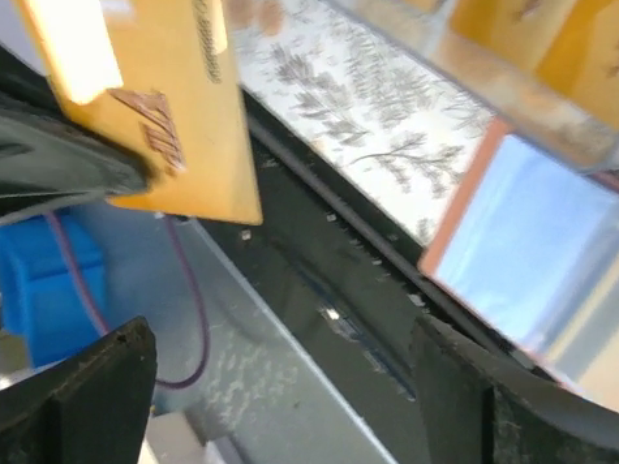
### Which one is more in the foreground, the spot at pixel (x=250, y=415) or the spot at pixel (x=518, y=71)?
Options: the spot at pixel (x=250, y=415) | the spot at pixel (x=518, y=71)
the spot at pixel (x=518, y=71)

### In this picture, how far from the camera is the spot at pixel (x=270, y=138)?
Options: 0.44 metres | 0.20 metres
0.44 metres

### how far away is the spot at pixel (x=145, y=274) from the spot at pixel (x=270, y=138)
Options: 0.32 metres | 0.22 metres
0.32 metres

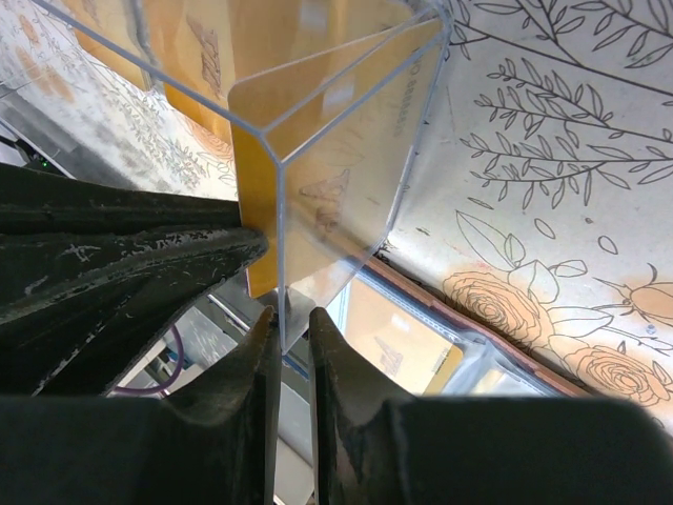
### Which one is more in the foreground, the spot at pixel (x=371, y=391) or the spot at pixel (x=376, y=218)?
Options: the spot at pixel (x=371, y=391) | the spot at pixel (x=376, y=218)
the spot at pixel (x=371, y=391)

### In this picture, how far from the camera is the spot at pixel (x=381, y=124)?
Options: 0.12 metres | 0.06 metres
0.12 metres

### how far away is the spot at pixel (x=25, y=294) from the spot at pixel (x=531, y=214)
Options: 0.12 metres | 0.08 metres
0.12 metres

